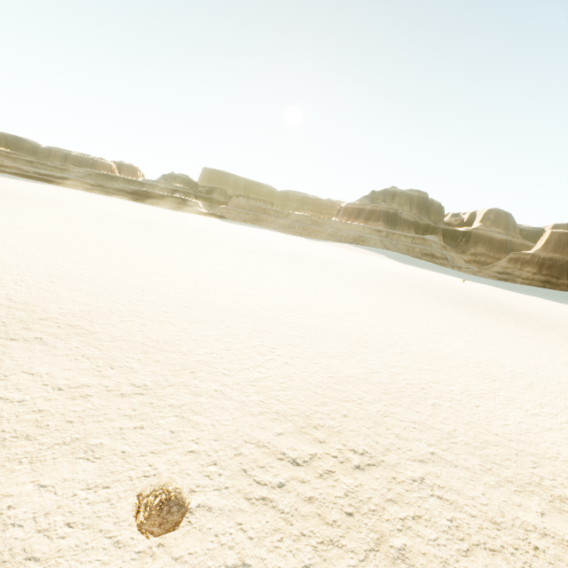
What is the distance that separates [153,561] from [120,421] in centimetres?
190

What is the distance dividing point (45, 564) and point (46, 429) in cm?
167

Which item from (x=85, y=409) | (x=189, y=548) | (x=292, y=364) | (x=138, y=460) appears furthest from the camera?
(x=292, y=364)

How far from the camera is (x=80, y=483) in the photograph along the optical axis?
301cm

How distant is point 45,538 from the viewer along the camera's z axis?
249 cm

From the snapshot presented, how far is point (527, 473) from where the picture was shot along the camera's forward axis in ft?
15.1

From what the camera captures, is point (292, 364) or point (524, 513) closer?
point (524, 513)

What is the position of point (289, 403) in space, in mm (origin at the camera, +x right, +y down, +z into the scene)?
(104, 2151, 5117)

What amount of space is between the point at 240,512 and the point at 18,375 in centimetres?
400

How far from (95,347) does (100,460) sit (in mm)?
2881

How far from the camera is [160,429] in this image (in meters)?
3.92

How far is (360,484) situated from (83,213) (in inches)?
1386

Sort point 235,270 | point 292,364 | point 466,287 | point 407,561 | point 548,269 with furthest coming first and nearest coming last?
point 548,269, point 466,287, point 235,270, point 292,364, point 407,561

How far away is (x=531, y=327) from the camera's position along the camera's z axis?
58.7 feet

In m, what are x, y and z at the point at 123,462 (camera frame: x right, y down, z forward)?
(-1.88, 2.10, 3.34)

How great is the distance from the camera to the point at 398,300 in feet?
58.2

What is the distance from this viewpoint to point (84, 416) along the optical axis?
3879 millimetres

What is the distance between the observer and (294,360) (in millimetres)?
6789

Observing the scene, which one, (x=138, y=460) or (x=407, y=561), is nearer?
(x=407, y=561)

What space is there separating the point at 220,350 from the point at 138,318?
2493 millimetres

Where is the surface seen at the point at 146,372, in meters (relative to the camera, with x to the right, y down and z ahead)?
(-2.48, 1.60, 5.14)

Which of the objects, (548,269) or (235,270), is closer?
(235,270)

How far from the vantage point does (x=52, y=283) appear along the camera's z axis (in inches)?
332
